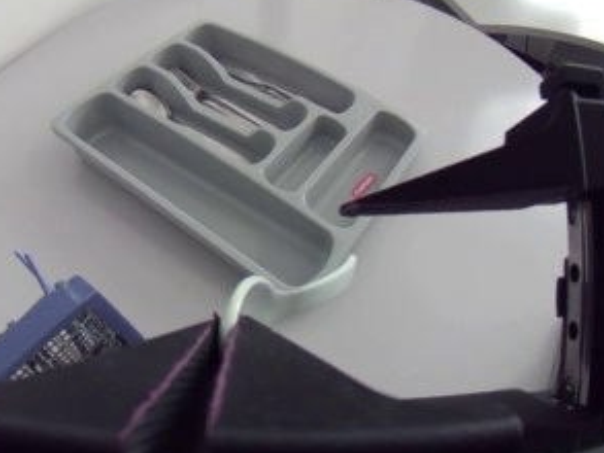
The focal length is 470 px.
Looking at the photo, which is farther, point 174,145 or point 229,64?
point 229,64

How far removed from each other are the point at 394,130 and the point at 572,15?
767 mm

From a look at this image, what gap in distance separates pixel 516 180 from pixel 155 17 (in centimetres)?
76.6

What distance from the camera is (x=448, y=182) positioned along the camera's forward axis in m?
0.133

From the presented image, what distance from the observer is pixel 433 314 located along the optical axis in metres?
0.453

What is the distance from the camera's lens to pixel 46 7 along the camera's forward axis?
0.663 metres

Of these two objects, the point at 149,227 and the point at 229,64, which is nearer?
the point at 149,227

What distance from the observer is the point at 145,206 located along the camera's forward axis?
1.627 feet

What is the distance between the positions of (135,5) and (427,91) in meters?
0.544

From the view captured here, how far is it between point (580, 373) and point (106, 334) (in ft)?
0.876

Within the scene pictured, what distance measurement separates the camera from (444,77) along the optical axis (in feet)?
2.244

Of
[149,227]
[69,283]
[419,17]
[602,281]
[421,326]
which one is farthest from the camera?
[419,17]

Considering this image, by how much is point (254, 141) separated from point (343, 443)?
1.663 ft

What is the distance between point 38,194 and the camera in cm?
49.2

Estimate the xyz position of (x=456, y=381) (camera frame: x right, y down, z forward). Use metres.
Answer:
(0.150, 0.148, 0.413)

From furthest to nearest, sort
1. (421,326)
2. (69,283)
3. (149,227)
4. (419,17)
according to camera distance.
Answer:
1. (419,17)
2. (149,227)
3. (421,326)
4. (69,283)

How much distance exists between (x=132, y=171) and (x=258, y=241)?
177 mm

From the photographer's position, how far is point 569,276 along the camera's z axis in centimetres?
15.2

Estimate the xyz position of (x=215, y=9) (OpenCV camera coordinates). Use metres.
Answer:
(-0.147, -0.384, 0.752)

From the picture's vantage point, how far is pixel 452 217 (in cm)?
52.4

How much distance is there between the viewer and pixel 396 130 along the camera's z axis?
0.569m

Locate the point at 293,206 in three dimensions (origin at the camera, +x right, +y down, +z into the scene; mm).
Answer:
(-8, -19, 463)

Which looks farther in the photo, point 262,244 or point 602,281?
point 262,244
